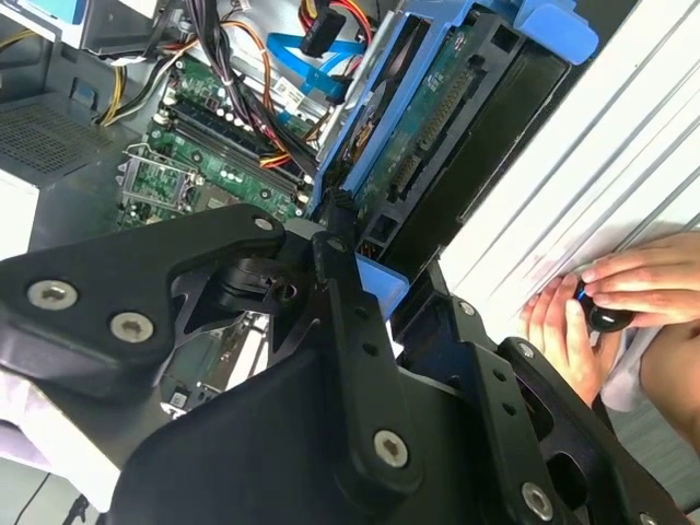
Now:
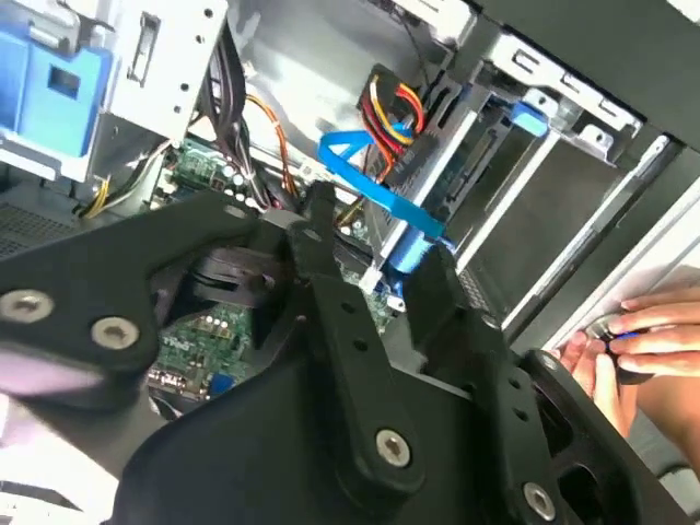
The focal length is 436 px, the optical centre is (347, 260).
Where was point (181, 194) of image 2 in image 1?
[179, 107]
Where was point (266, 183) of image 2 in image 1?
[244, 95]
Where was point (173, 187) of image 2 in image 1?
[173, 101]
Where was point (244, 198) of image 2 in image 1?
[232, 116]
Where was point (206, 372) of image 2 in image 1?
hidden
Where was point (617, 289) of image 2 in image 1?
[591, 240]
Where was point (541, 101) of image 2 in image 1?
out of view
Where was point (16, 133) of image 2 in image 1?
out of view
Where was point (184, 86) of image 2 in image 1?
out of view
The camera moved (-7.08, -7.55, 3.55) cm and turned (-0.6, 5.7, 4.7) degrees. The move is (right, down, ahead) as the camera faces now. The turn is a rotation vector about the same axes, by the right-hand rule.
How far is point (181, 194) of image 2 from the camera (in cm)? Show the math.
In image 1: (179, 107)
Lens distortion: small
Corrected for the turn = (179, 107) rotated by (0.6, -5.7, -4.7) degrees = (113, 111)
Parallax in y = 111 - 194 = -83 px
Pixels from centre = 111 - 260 = -149 px
Depth = (focal length × move down - pixels from centre × move ahead) / parallax = (436 × (-7.55) - (-149) × 3.55) / (-83) = (-3291.8 - (-528.95)) / (-83) = -2762.85 / (-83) = 33.3 cm
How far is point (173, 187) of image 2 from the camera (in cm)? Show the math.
In image 1: (173, 101)
Lens distortion: small
Corrected for the turn = (173, 101) rotated by (0.6, -5.7, -4.7) degrees = (106, 105)
Parallax in y = 105 - 187 = -82 px
Pixels from centre = 105 - 260 = -155 px
Depth = (focal length × move down - pixels from centre × move ahead) / parallax = (436 × (-7.55) - (-155) × 3.55) / (-82) = (-3291.8 - (-550.25)) / (-82) = -2741.55 / (-82) = 33.4 cm
